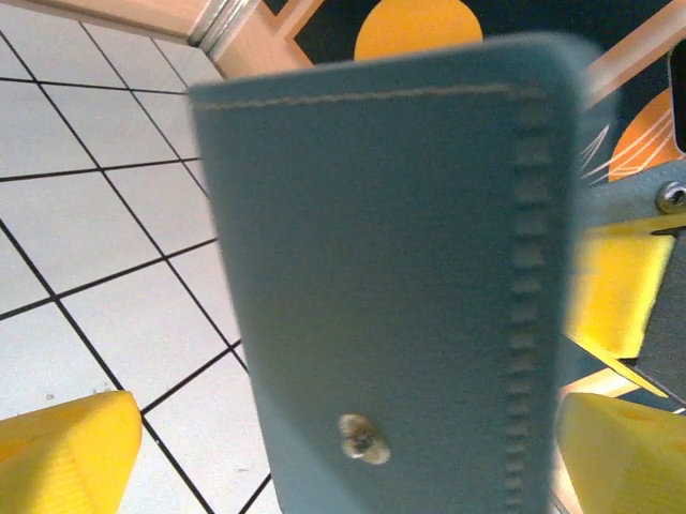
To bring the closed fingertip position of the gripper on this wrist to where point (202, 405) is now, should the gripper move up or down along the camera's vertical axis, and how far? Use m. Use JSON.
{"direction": "down", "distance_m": 0.078}

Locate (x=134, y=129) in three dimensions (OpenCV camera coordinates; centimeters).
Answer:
(-21.6, -13.6, 44.0)

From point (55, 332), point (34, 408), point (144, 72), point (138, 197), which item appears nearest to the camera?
point (34, 408)

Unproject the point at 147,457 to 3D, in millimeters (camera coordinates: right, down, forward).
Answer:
(-128, 131, 277)

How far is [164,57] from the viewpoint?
55.6cm

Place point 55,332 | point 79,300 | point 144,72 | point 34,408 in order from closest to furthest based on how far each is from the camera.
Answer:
1. point 34,408
2. point 55,332
3. point 79,300
4. point 144,72

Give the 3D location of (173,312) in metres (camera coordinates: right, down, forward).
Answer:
(-0.140, 0.044, 0.353)

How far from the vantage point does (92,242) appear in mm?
334

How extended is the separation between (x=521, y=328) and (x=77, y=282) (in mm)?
332

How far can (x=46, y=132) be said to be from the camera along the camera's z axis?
0.36m

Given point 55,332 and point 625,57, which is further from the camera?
point 625,57

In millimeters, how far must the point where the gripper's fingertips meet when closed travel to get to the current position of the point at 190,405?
264

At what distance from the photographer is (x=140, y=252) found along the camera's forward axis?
0.36 m

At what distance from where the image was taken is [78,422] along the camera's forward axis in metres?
0.07

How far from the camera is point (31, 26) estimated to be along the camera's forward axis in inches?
16.36

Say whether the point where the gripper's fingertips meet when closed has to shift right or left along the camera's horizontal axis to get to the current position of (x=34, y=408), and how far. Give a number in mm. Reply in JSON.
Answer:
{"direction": "left", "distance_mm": 183}

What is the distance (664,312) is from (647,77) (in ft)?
1.68

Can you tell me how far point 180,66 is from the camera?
57.3 centimetres

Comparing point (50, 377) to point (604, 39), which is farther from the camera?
point (604, 39)

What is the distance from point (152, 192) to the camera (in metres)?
0.41

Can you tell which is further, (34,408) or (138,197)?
(138,197)

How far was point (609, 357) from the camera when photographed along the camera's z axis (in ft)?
0.37

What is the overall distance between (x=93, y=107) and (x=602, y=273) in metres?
0.46

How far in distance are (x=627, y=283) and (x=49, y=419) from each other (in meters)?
0.13

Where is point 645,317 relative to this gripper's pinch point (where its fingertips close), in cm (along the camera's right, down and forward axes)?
(7.7, -1.9, 1.4)

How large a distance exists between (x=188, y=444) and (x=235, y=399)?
5.5 centimetres

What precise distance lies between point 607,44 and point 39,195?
60.3cm
